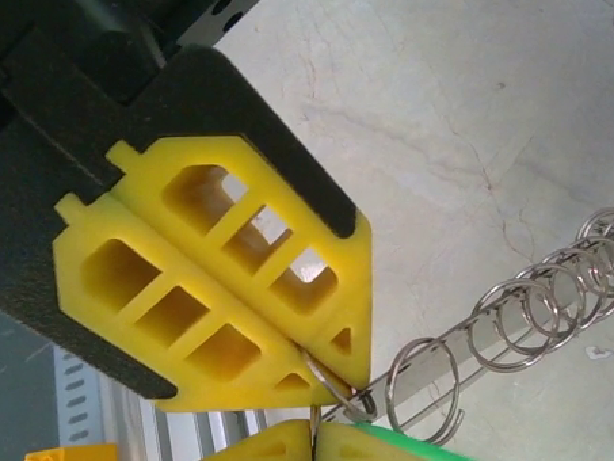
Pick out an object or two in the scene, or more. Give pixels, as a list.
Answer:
- mint-green key (426, 449)

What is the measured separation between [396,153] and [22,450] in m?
0.316

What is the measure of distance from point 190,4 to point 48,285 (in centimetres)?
6.4

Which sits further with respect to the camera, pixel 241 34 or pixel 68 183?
pixel 241 34

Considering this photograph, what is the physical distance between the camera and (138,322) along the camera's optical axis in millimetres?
88

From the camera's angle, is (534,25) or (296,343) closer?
(296,343)

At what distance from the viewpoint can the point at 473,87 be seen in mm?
279

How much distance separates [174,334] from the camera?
0.091 m

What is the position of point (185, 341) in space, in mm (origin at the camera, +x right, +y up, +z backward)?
(-21, -19, -90)

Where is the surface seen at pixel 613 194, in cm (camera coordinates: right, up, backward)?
(13.5, 1.6, -23.4)

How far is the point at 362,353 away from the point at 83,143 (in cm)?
6.0

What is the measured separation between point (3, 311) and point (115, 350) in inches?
0.72

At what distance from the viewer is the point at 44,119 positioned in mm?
74

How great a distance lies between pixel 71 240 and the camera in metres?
0.081

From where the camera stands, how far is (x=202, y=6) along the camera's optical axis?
11.1 cm

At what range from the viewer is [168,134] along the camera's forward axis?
7.8 cm

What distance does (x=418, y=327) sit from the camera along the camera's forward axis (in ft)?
0.843
